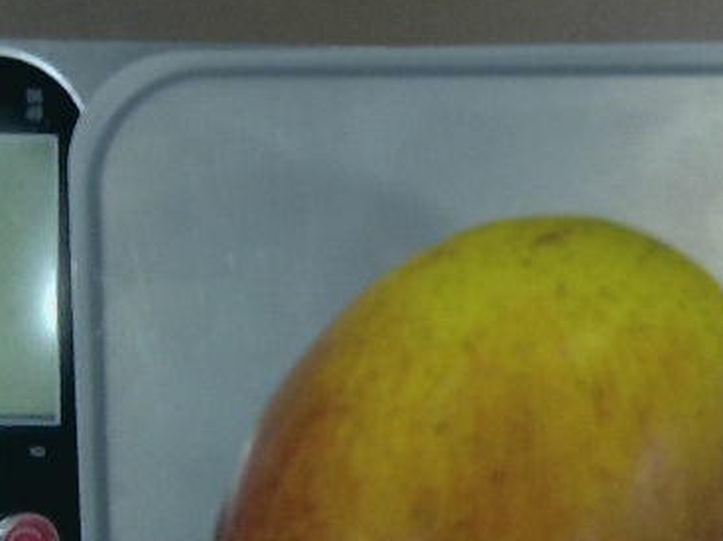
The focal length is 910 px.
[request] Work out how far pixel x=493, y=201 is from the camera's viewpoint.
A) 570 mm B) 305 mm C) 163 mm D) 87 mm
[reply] C
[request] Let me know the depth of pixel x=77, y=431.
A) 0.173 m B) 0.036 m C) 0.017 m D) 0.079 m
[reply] A
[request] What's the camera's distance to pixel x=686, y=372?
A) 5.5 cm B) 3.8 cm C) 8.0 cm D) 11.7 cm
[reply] D
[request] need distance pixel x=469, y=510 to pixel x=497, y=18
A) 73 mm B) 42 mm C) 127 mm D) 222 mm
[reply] C
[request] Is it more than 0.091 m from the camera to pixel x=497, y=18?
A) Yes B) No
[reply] A
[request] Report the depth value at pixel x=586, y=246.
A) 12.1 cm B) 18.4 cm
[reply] A
